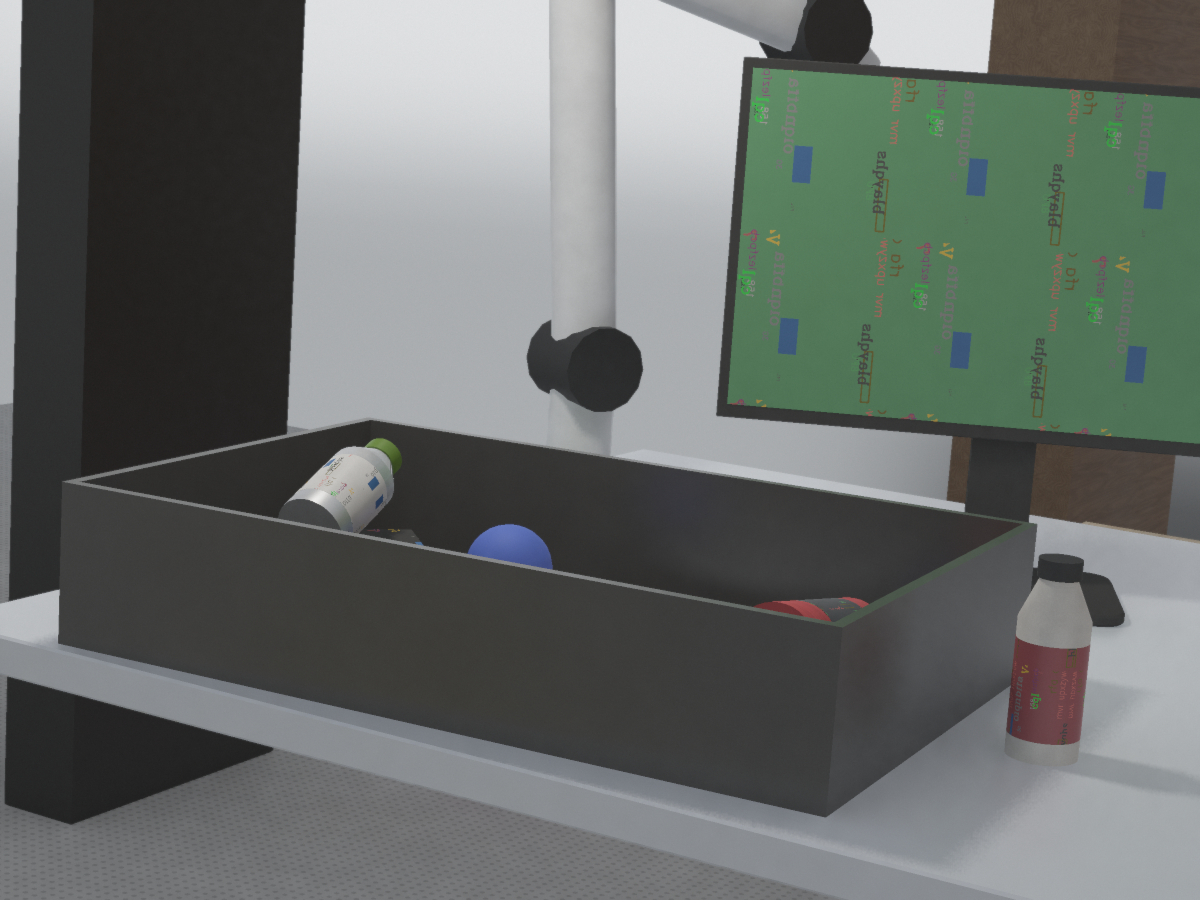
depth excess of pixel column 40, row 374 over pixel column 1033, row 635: 2.2 m.
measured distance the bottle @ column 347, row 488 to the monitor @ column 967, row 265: 0.6 m.
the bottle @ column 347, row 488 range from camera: 1.7 m.
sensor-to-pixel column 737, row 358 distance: 2.0 m.
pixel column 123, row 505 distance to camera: 1.6 m.
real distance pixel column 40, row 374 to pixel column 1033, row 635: 2.5 m.
